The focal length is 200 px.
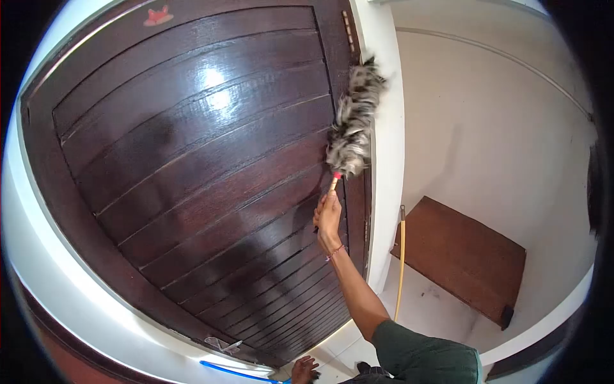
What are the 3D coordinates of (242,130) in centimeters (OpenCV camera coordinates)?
(-12.3, -12.1, 37.2)

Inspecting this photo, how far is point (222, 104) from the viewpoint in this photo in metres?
0.33

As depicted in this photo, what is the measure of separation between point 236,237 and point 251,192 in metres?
0.13

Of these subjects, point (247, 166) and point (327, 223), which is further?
point (327, 223)

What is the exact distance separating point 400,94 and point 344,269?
60.3cm

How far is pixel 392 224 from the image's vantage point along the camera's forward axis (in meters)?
0.92

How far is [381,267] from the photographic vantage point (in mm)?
1107

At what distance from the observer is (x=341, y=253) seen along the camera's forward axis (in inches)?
17.46

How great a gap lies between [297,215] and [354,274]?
232 mm

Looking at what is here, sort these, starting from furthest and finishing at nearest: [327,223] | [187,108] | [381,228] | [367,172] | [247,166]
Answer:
[381,228], [367,172], [327,223], [247,166], [187,108]

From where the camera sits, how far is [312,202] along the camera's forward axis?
0.56 meters

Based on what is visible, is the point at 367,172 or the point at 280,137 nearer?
the point at 280,137

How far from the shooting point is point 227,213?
421 millimetres

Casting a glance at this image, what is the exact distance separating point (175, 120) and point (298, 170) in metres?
0.31

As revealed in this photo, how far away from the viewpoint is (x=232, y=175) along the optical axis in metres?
0.40

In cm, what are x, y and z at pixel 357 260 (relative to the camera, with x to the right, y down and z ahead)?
(25.7, 33.6, 88.9)

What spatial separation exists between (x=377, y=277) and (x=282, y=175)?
1.05 meters

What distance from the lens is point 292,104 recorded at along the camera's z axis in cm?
41.3

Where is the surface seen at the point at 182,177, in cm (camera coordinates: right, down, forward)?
(-24.0, -2.6, 33.7)

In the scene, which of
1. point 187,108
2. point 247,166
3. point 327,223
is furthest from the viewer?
point 327,223

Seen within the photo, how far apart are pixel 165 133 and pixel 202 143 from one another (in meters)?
0.08

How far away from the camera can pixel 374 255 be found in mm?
942

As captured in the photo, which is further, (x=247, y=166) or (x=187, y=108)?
(x=247, y=166)
